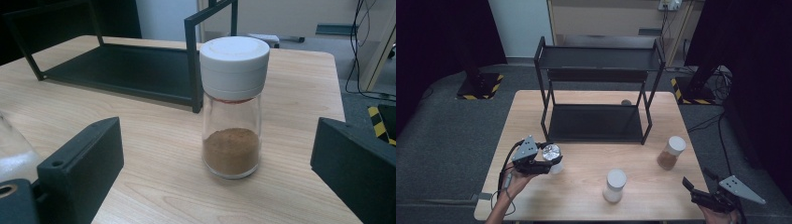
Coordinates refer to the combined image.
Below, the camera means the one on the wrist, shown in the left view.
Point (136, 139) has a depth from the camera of 0.320 m.
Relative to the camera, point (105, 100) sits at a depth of 0.421 m.
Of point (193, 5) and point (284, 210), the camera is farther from point (193, 5).
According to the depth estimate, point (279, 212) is 0.218 m from the camera.
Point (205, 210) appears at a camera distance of 0.223 m.
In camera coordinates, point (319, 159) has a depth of 0.090 m.
